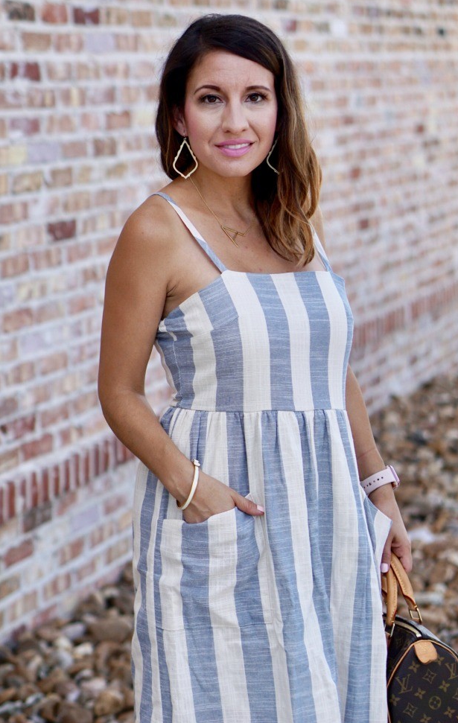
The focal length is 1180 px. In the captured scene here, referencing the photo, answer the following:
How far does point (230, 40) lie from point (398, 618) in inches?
46.6

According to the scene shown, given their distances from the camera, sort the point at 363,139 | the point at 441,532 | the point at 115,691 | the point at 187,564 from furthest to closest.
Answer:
the point at 363,139
the point at 441,532
the point at 115,691
the point at 187,564

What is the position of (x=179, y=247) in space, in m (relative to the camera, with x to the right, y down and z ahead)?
(-0.09, -0.21, 2.18)

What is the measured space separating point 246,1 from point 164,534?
11.6 ft

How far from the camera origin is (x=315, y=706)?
2.15m

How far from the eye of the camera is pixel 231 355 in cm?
216

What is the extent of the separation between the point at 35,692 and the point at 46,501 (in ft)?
2.17

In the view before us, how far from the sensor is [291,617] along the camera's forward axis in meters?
2.14

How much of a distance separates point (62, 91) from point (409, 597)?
224cm

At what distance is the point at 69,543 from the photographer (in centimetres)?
418

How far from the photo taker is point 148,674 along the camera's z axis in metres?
2.23

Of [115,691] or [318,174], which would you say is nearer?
[318,174]

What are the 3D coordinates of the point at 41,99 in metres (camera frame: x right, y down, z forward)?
(-0.61, -0.85, 3.81)

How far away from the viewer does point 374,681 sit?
2244 millimetres

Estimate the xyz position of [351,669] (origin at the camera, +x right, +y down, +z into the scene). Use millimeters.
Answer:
(234, 585, 2240)

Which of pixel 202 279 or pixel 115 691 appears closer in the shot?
pixel 202 279

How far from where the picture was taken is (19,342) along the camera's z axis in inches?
149

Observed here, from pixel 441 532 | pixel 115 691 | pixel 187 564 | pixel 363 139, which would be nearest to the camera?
pixel 187 564

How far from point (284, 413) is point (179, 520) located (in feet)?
0.91

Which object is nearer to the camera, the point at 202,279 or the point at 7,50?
the point at 202,279

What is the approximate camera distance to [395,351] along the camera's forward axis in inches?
279

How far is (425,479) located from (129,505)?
70.5 inches

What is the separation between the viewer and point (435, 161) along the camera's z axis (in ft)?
24.7
